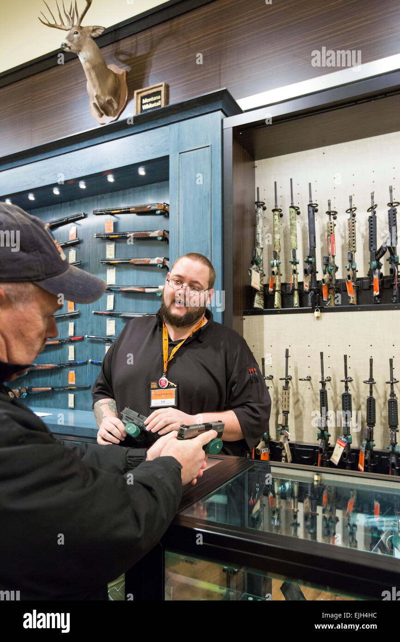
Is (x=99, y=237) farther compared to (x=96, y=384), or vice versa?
(x=99, y=237)

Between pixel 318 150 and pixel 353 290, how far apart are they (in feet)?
3.55

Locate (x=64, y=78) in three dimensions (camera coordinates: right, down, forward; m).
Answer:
(-1.37, -2.46, 4.15)

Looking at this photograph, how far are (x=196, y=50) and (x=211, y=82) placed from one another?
0.34 meters

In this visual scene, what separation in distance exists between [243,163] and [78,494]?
2724 millimetres

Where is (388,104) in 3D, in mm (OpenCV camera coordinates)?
(1118, -1282, 2428)

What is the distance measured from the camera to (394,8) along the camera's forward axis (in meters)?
2.60

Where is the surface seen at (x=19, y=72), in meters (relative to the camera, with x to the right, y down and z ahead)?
(-1.96, -2.69, 4.44)

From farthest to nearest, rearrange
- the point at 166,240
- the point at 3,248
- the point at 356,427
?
the point at 166,240 → the point at 356,427 → the point at 3,248

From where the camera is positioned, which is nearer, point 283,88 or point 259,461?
point 259,461

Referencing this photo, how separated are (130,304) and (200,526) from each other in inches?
112

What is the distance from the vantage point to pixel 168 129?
2.89 m

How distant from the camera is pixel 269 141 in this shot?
287 cm

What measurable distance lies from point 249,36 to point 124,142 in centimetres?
126

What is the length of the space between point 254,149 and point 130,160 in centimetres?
91

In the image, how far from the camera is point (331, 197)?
2.91m

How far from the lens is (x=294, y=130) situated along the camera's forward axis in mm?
2742

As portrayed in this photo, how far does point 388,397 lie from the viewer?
2.65 meters

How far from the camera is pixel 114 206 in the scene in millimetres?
3699

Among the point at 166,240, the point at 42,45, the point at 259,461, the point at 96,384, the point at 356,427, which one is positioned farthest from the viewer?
the point at 42,45

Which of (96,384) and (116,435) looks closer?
(116,435)

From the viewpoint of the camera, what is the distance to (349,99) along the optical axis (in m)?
2.39

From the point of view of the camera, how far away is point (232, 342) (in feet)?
6.54
